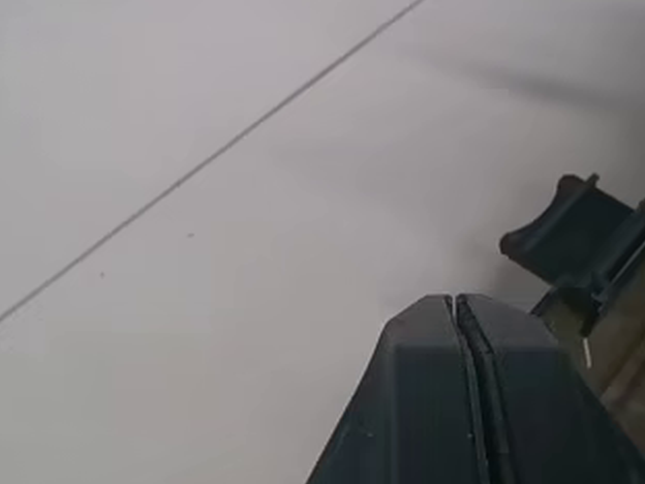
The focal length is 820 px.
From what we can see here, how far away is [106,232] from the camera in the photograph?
10.65 inches

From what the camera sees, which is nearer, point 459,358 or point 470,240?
point 459,358

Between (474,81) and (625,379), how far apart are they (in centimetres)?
14.7

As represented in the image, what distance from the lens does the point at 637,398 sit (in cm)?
18.1

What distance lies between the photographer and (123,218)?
0.900 ft

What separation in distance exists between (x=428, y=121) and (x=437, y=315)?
20.9cm

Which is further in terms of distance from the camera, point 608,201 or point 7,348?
point 7,348

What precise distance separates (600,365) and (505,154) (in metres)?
0.098

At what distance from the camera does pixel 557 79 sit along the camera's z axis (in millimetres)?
291

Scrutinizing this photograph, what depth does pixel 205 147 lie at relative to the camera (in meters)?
0.296

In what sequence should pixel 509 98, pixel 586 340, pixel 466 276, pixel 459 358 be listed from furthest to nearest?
pixel 509 98 → pixel 466 276 → pixel 586 340 → pixel 459 358

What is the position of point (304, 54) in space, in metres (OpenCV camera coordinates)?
(-0.007, -0.075, 0.332)

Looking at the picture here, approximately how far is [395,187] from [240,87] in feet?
0.299

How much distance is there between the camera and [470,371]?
72mm

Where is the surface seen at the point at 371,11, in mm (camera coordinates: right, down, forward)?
(21, -98, 350)

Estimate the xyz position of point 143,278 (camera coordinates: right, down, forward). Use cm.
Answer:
(-5.4, 1.1, 25.2)

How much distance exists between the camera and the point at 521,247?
0.200m

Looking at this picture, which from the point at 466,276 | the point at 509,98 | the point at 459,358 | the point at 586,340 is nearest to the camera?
the point at 459,358

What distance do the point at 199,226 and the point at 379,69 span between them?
0.327 feet

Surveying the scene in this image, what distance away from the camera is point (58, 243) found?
0.271 m

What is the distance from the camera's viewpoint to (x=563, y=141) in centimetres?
26.4
